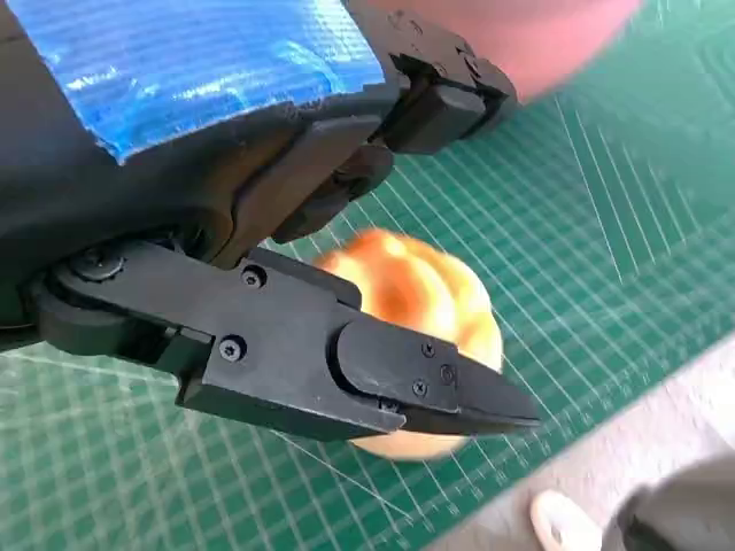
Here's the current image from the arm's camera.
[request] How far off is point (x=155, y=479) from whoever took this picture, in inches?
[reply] The depth is 6.3 in.
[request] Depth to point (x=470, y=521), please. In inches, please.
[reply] 5.7 in.
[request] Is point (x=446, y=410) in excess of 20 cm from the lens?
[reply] No.
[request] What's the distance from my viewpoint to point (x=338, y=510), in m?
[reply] Point (x=338, y=510) sits about 0.150 m away.
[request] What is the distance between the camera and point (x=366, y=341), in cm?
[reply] 8.6 cm.
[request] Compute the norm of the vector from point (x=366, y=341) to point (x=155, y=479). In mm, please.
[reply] Approximately 121 mm.
